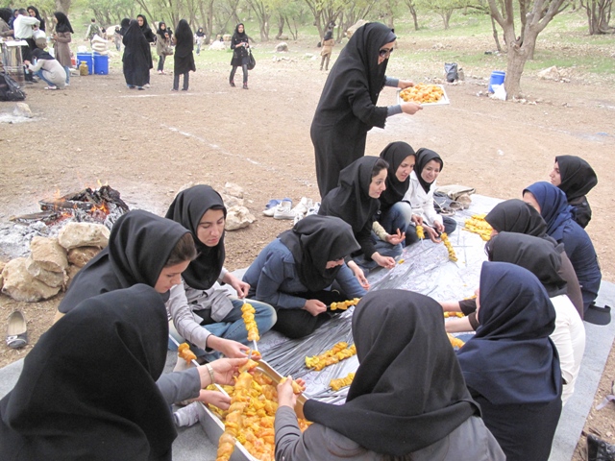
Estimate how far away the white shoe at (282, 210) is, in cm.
567.2
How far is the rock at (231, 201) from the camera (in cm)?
569.5
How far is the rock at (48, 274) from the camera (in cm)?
380.1
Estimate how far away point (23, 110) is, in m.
8.87
